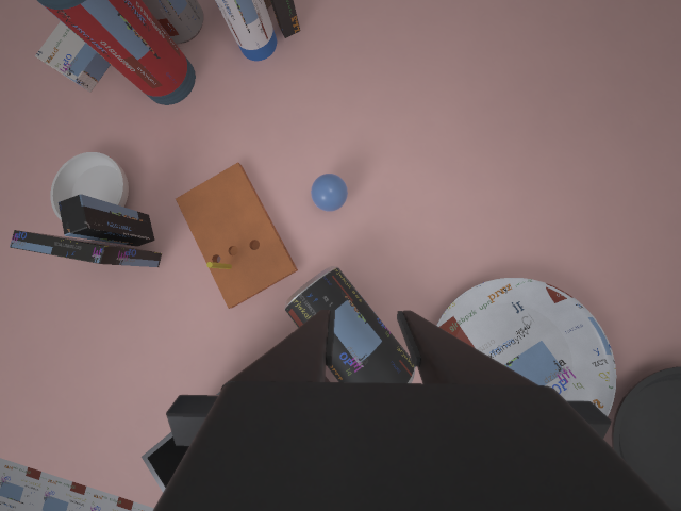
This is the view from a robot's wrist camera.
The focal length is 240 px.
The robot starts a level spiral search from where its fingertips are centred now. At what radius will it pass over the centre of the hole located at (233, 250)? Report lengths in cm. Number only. 15.3
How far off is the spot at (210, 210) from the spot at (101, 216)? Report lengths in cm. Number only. 9.4
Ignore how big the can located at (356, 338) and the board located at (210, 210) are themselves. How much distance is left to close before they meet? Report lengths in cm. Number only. 2.5
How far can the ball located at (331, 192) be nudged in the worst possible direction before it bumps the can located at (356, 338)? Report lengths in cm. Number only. 6.1
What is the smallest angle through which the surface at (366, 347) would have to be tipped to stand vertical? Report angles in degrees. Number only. 71
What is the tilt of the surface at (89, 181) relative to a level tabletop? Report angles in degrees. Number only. 0
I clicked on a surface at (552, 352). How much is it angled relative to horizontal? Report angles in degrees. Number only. 0
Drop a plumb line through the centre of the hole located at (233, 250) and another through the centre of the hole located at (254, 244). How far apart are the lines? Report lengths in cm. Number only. 2.6
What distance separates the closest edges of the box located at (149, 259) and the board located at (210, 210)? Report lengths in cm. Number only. 4.8
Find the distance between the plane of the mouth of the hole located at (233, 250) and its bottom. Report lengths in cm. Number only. 0.5
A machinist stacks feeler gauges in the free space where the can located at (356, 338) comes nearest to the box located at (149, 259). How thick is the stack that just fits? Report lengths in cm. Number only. 17.1
